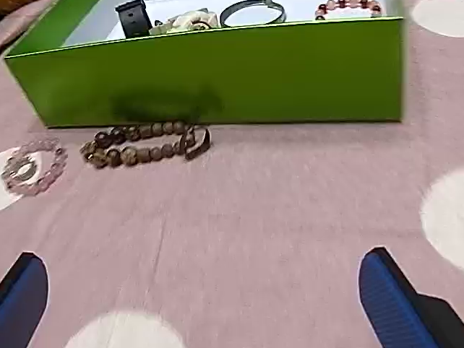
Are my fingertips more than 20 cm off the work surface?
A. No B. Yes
A.
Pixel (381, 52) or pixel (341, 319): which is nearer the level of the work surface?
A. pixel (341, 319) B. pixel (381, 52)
A.
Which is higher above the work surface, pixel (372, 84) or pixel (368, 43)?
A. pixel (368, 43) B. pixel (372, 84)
A.
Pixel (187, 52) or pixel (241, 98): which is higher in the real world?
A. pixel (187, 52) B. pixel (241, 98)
A.
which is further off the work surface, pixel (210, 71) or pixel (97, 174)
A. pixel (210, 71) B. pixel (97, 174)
A.
